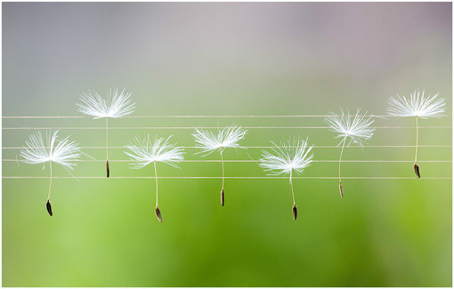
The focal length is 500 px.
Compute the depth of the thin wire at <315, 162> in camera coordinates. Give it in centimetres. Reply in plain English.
The z-distance from the camera to the thin wire at <315, 162> is 10.3 centimetres.
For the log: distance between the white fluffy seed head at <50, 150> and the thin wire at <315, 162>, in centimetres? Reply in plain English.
From the white fluffy seed head at <50, 150> to the thin wire at <315, 162> it is 5.2 centimetres.
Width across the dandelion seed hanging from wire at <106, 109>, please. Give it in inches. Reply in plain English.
To grasp the dandelion seed hanging from wire at <106, 109>, the gripper must open about 0.4 inches.
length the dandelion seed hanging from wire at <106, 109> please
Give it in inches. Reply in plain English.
Tip to tip, the dandelion seed hanging from wire at <106, 109> measures about 0.6 inches.
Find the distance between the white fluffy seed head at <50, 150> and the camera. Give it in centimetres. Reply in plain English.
The range from the camera to the white fluffy seed head at <50, 150> is 8.1 centimetres.
